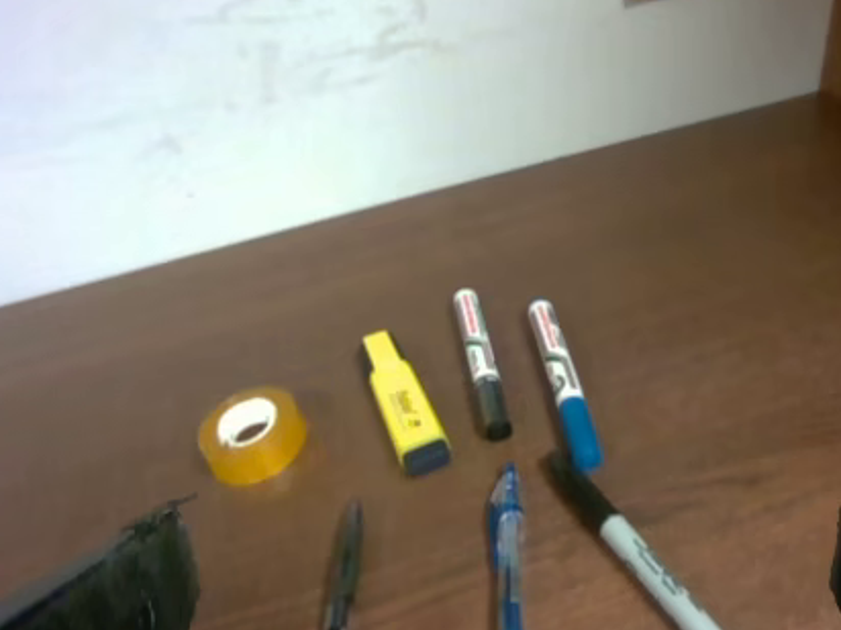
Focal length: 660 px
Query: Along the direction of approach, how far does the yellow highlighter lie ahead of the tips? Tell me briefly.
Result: 20.9 centimeters along the approach axis.
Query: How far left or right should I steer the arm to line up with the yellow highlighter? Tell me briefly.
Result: Should be 5.5 centimeters to the left.
